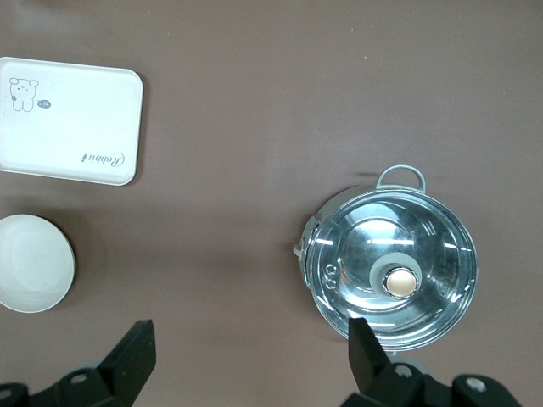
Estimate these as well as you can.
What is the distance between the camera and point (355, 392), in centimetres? 62.8
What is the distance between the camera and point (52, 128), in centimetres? 63.9
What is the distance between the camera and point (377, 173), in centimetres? 59.5
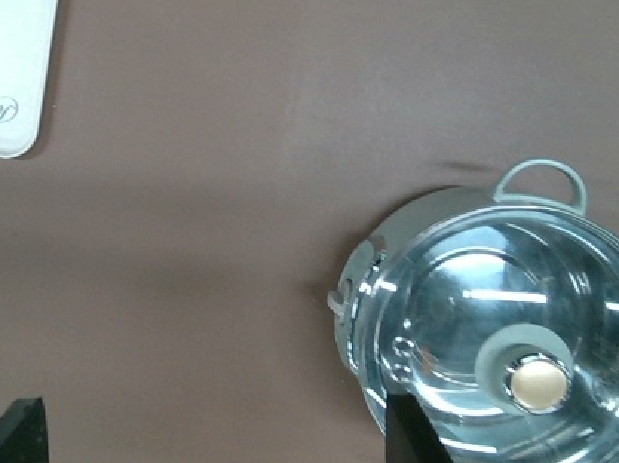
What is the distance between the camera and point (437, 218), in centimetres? 47.1
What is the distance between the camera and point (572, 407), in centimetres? 53.2
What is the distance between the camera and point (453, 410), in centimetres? 56.4
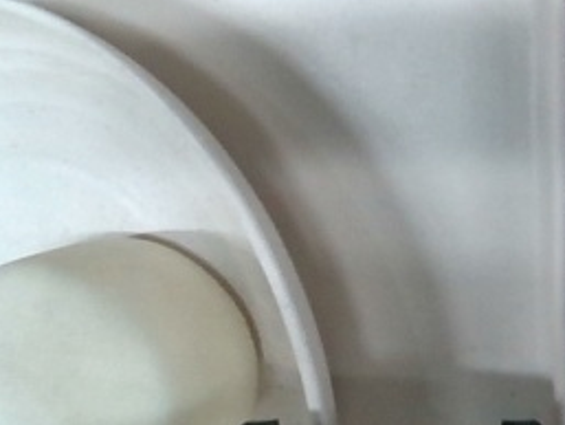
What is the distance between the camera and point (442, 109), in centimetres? 15.6
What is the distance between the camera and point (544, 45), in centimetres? 14.5
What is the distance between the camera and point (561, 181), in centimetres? 15.0
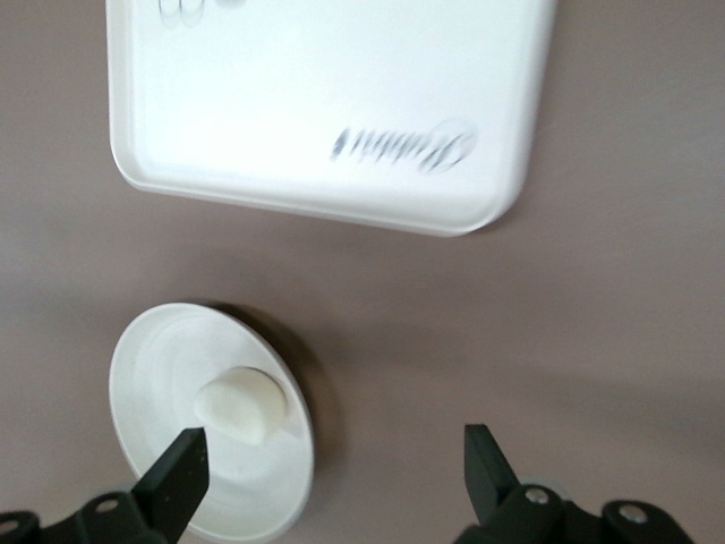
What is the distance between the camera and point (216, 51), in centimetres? 29.9
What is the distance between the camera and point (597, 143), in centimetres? 22.5
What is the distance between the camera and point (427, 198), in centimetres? 25.9
